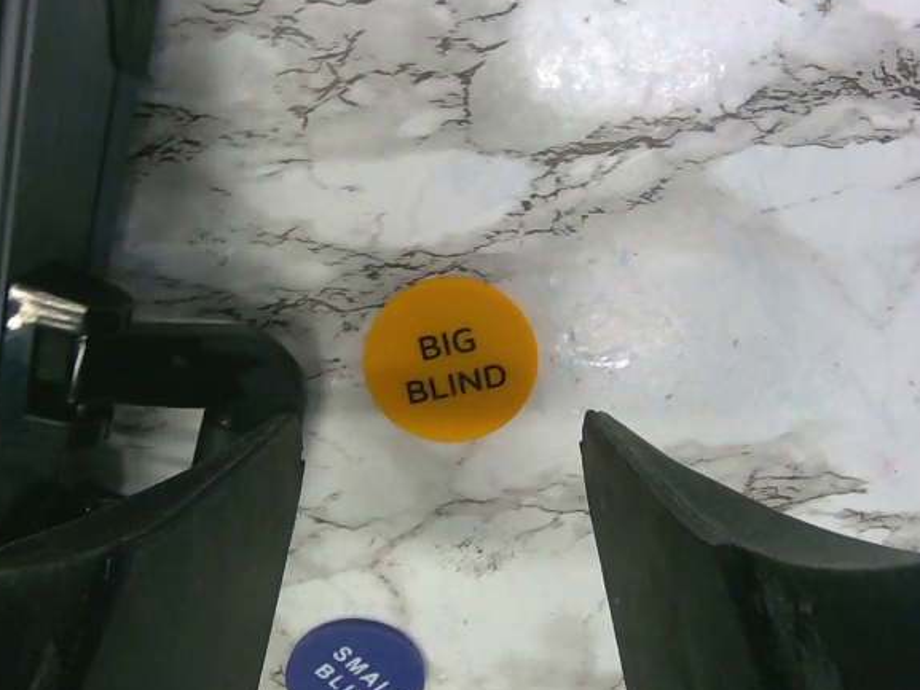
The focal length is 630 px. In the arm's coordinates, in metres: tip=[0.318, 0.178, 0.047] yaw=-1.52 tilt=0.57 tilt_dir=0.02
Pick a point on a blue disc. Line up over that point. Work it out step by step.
Blue disc: at (356, 670)
Going straight down, the gripper lands at: (443, 384)
Offset right in the picture ≈ -0.032 m
Offset up in the picture ≈ -0.106 m
Picture right, in the arm's axes = (cos(yaw), sin(yaw)) = (cos(-1.52), sin(-1.52)) = (0.051, -0.999)
Picture up, in the arm's axes = (-sin(yaw), cos(yaw)) = (0.999, 0.051)
Move = offset right * picture right + offset up * picture up = -0.032 * (0.051, -0.999) + (-0.106) * (0.999, 0.051) = (-0.108, 0.027) m
Goal = tip + move = (0.318, 0.178) + (-0.108, 0.027) = (0.210, 0.205) m
Length of the move = sqrt((-0.108)^2 + 0.027^2) = 0.111 m
Lined up to begin with (within 0.02 m)? 0.111 >= 0.02, so no
